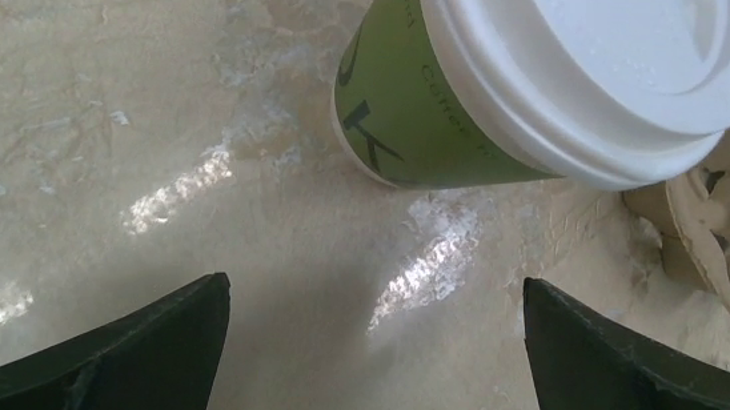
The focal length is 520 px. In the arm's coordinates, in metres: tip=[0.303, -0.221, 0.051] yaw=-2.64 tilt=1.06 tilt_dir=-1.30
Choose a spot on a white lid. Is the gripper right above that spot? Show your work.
White lid: pixel (612, 21)
Going straight down, the gripper lands at: (331, 295)
Offset right in the picture ≈ 0.018 m
Offset up in the picture ≈ 0.049 m
Picture right, in the arm's axes = (cos(yaw), sin(yaw)) = (cos(-2.64), sin(-2.64)) = (-0.877, -0.481)
Picture up, in the arm's axes = (-sin(yaw), cos(yaw)) = (0.481, -0.877)
Move = offset right × picture right + offset up × picture up = 0.018 × (-0.877, -0.481) + 0.049 × (0.481, -0.877) = (0.008, -0.052) m
New position = tip + move = (0.303, -0.221) + (0.008, -0.052) = (0.311, -0.273) m
Distance to move = √(0.008² + (-0.052)²) = 0.053 m
Lined up (within 0.02 m)? 0.053 ≥ 0.02, so no
